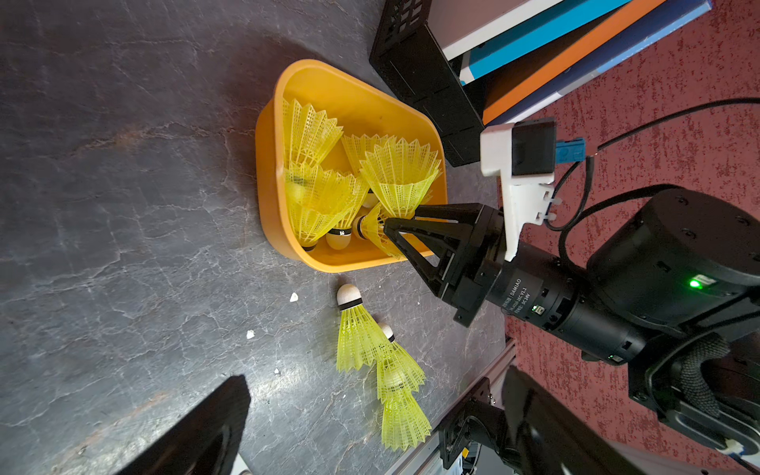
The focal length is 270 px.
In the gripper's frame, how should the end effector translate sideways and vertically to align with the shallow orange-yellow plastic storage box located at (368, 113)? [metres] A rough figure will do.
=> Move the gripper 0.01 metres to the left and 0.07 metres up.
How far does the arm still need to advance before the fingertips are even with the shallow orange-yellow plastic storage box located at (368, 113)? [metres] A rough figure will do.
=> 0.26 metres ahead.
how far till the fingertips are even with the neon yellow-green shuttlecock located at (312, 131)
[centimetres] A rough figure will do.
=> 18 centimetres more.
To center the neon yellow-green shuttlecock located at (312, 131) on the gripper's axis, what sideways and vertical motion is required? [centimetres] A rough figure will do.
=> To center the neon yellow-green shuttlecock located at (312, 131) on the tool axis, the gripper moves 5 centimetres to the left and 6 centimetres up.
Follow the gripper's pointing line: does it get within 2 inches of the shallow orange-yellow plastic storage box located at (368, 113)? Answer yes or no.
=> No
